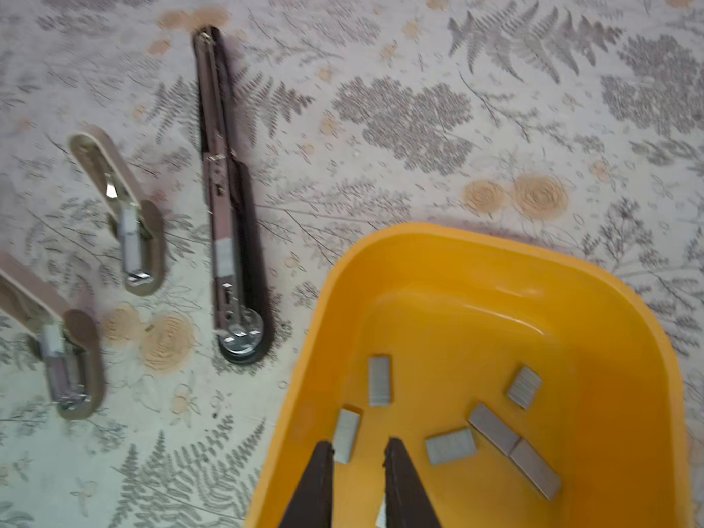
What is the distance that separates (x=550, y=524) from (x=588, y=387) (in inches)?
2.81

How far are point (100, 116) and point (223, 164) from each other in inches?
6.77

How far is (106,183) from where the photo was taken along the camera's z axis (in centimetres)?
24.6

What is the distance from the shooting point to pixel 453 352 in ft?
0.70

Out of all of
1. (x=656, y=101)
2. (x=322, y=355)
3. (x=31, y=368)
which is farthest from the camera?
(x=656, y=101)

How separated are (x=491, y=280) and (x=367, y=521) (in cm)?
14.4

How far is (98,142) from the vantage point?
0.23m

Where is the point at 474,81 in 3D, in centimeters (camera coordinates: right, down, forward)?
(10.9, -15.1, 30.0)

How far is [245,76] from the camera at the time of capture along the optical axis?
330mm

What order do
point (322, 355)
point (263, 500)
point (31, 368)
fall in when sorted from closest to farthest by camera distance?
point (263, 500)
point (322, 355)
point (31, 368)

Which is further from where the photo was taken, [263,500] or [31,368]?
[31,368]

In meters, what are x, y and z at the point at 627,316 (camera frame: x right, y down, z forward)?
(0.130, 0.023, 0.157)

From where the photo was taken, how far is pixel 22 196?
0.30 metres

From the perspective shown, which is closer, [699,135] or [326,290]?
[326,290]

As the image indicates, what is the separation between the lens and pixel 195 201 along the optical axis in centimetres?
28.2

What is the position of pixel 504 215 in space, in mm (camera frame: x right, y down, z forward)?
(113, -34, 251)

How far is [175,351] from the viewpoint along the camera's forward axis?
0.24 metres

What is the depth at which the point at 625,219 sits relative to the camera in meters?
0.24

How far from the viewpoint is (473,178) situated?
0.870 ft

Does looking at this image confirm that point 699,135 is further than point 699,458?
Yes

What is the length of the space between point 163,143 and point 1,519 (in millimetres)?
270

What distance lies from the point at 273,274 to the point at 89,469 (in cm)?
16.1

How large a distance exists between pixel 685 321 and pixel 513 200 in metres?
0.13
